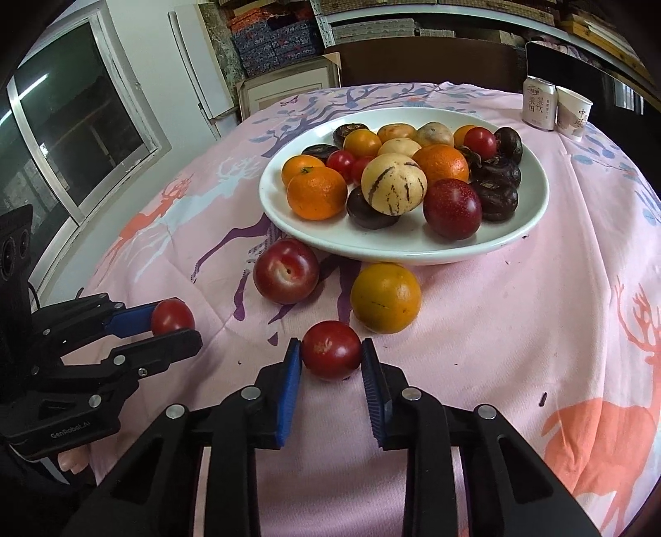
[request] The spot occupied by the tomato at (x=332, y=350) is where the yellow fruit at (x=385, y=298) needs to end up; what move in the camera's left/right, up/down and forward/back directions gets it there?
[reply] left: 0.025 meters, then down: 0.023 meters, then back: 0.011 meters
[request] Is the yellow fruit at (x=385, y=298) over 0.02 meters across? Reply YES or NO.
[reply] YES
